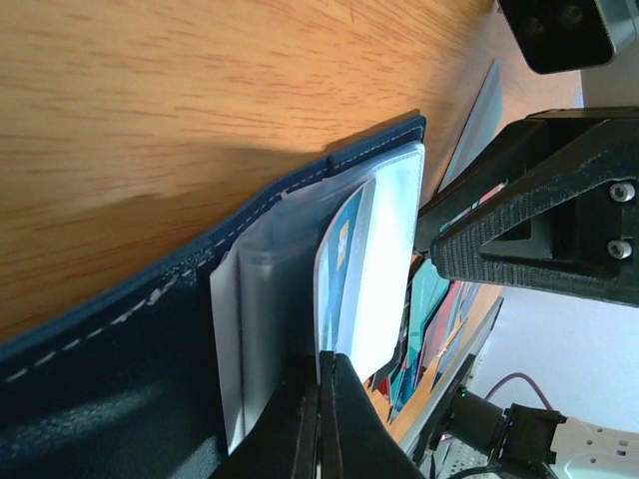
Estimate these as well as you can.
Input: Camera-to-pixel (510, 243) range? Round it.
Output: Roughly 17 cm.
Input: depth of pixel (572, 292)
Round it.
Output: Roughly 14 cm.
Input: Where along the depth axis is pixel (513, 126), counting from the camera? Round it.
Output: Roughly 17 cm.
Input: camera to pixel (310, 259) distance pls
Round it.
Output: Roughly 9 cm.
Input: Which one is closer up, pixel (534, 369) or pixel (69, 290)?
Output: Pixel (69, 290).
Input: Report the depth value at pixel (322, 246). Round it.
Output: Roughly 9 cm.
